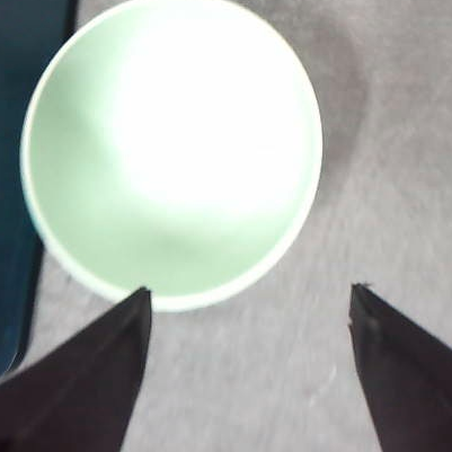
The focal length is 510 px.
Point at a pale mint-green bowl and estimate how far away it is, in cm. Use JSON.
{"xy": [173, 139], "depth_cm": 28.3}
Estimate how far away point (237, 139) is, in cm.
27.6
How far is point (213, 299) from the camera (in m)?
0.215
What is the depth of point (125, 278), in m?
0.233
